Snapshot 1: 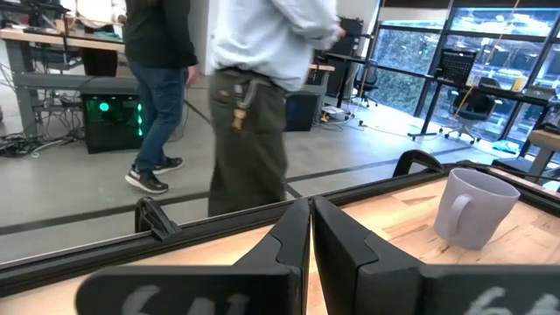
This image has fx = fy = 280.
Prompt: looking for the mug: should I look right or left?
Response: right

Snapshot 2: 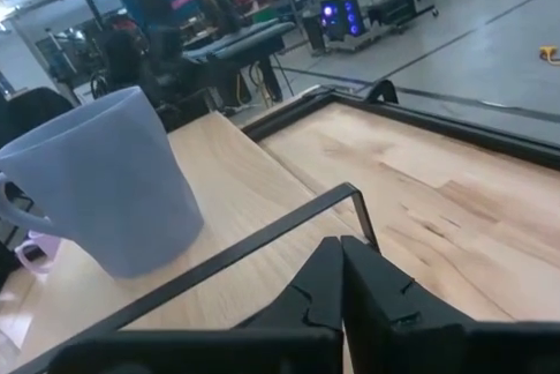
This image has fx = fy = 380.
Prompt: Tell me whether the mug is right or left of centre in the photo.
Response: left

